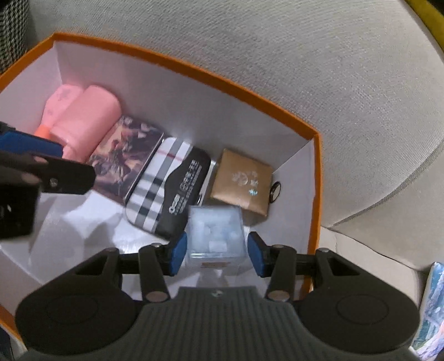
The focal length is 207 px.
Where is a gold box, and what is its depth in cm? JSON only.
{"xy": [241, 178], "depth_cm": 17.5}
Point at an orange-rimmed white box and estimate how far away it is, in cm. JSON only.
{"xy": [211, 80], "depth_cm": 13.1}
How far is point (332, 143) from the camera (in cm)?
16.4
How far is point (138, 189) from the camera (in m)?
0.164
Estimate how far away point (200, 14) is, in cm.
10.8
